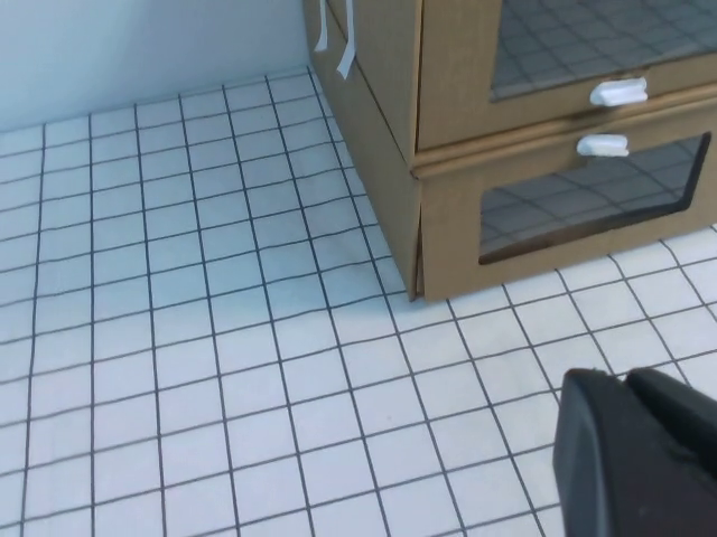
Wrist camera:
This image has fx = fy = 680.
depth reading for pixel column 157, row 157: 68.0 cm.
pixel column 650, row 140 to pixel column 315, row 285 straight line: 27.6 cm.
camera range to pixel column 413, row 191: 45.3 cm.
